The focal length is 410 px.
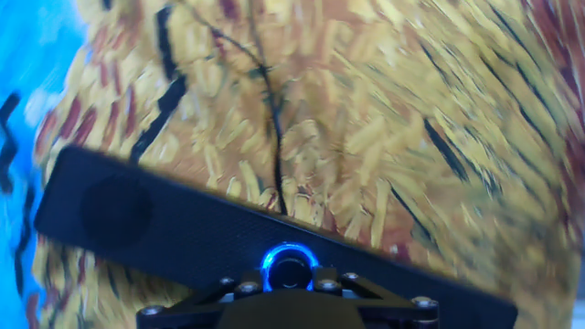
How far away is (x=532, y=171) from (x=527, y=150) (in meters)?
0.018

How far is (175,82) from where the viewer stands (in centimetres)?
30.7

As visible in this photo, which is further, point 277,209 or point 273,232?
point 277,209

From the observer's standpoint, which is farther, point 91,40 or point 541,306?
point 541,306

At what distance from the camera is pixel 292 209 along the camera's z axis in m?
0.317

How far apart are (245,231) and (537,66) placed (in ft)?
0.903

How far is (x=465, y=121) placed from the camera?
1.101 feet

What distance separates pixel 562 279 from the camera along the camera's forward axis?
0.345 meters

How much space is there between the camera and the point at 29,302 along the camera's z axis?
295 mm

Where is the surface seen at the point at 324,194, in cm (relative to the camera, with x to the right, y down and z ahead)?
(2.3, 2.6, 32.0)

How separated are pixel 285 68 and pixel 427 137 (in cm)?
12.5

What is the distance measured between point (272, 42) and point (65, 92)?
0.154 m

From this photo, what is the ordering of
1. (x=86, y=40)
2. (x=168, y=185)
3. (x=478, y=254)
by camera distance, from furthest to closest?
(x=478, y=254) → (x=86, y=40) → (x=168, y=185)

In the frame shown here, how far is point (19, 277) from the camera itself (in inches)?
11.61

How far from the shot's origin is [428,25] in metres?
0.332

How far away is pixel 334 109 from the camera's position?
322 millimetres

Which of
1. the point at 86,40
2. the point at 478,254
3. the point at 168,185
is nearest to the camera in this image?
the point at 168,185

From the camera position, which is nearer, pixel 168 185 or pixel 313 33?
pixel 168 185

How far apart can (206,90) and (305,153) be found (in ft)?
0.293

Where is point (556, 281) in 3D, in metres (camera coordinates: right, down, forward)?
(0.217, 0.101, 0.345)

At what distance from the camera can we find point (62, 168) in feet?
0.812

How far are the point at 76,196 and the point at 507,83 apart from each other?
1.081ft

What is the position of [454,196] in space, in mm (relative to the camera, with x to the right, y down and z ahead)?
(129, 28, 334)
